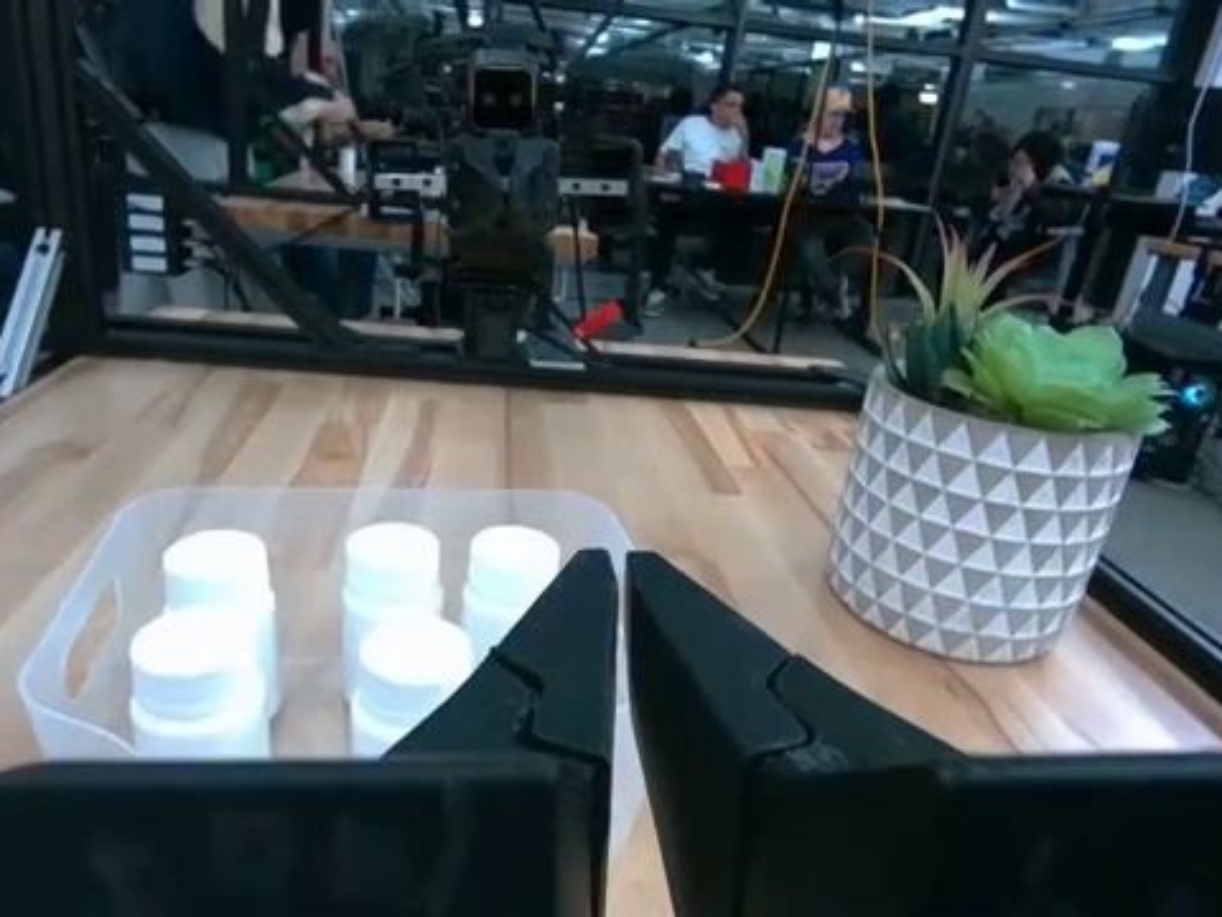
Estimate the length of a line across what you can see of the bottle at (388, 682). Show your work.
True size ≈ 4.3 cm
Endpoints: (349, 719), (452, 624)
Size in the image = √((452 - 349)² + (719 - 624)²) = 140 px
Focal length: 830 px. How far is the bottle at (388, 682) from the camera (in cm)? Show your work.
Depth = focal length × true size / size in the image = 830 × 4.3 / 140 = 25.5 cm
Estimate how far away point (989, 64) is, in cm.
415.2
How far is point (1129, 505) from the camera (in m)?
2.922
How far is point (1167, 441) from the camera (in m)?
3.202
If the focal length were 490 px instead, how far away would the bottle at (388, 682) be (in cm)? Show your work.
Depth = focal length × true size / size in the image = 490 × 4.3 / 140 = 15.1 cm
